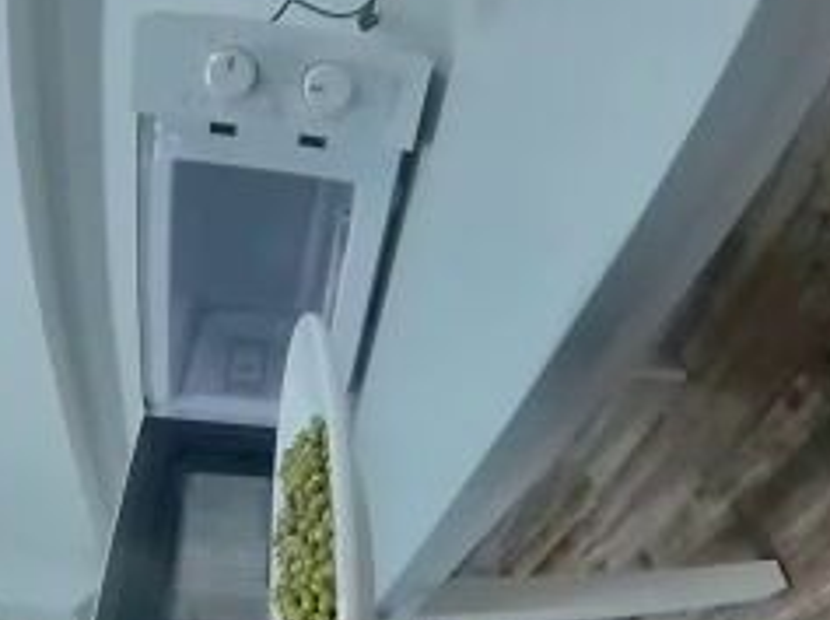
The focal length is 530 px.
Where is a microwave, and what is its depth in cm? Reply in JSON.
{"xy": [274, 134], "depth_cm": 44.1}
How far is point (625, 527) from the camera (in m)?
1.149
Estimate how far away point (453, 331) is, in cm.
35.2
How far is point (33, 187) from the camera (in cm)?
113.4
